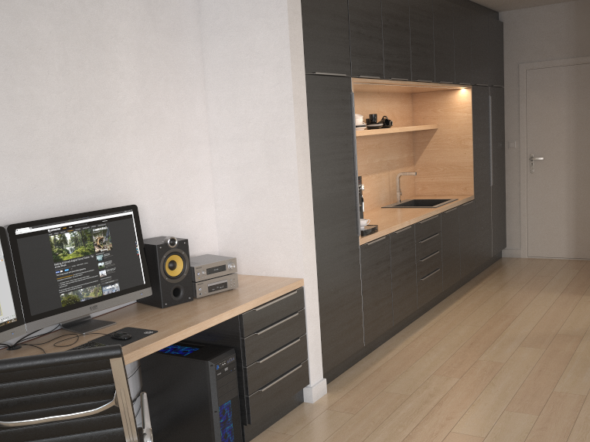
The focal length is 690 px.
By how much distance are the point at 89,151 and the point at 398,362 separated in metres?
2.50

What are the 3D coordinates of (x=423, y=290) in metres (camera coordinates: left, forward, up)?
(-1.04, 5.61, -0.57)

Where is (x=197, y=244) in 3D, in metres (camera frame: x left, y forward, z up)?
(0.58, 4.03, -0.14)

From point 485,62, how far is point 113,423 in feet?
19.4

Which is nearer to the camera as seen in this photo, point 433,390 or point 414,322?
point 433,390

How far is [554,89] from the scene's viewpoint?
7421 mm

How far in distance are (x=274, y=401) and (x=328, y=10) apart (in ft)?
7.53

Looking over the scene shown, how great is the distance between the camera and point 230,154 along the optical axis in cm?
406

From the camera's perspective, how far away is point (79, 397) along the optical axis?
208 cm

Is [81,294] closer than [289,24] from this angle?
Yes

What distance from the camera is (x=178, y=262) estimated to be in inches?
137

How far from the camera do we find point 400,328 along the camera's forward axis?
5.32 m

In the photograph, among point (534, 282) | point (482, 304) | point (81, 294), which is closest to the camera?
point (81, 294)

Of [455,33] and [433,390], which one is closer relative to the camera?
[433,390]

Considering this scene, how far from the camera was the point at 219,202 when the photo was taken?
4150mm

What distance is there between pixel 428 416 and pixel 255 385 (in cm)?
98

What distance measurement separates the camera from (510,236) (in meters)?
7.86

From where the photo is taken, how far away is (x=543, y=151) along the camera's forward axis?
757 cm

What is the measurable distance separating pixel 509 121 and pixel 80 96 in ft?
18.4

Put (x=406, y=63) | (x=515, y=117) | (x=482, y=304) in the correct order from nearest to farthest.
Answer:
(x=406, y=63)
(x=482, y=304)
(x=515, y=117)

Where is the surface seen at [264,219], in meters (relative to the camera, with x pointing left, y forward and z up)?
(0.18, 4.00, 0.01)

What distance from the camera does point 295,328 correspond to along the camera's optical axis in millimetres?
3857

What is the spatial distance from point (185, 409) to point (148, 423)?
1185mm
